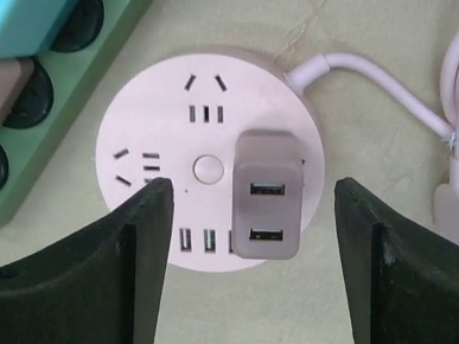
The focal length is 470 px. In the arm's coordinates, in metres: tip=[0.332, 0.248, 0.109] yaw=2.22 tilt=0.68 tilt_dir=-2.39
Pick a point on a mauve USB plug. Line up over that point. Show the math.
Mauve USB plug: at (265, 193)
Where the gripper would land: (259, 168)
Gap right in the image ≈ 0.002 m
Gap up in the image ≈ -0.010 m
Image right, in the arm's axes = (cos(yaw), sin(yaw)) = (cos(2.22), sin(2.22)) = (-0.605, 0.797)
Image up, in the arm's axes = (-sin(yaw), cos(yaw)) = (-0.797, -0.605)
Move = gap right × image right + gap up × image up = 0.002 × (-0.605, 0.797) + (-0.010) × (-0.797, -0.605) = (0.007, 0.008) m
New position = tip + move = (0.332, 0.248) + (0.007, 0.008) = (0.339, 0.256) m
Length of the move = √(0.007² + 0.008²) = 0.011 m
Lined up already (within 0.02 m)? 0.011 < 0.02, so yes
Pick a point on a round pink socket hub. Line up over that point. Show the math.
Round pink socket hub: at (169, 133)
Where the gripper would land: (259, 168)
Gap right in the image ≈ -0.045 m
Gap up in the image ≈ 0.004 m
Image right, in the arm's axes = (cos(yaw), sin(yaw)) = (cos(2.22), sin(2.22)) = (-0.605, 0.797)
Image up, in the arm's axes = (-sin(yaw), cos(yaw)) = (-0.797, -0.605)
Move = gap right × image right + gap up × image up = -0.045 × (-0.605, 0.797) + 0.004 × (-0.797, -0.605) = (0.024, -0.038) m
New position = tip + move = (0.332, 0.248) + (0.024, -0.038) = (0.356, 0.210) m
Length of the move = √(0.024² + (-0.038)²) = 0.045 m
Lined up already (within 0.02 m)? 0.045 ≥ 0.02, so no
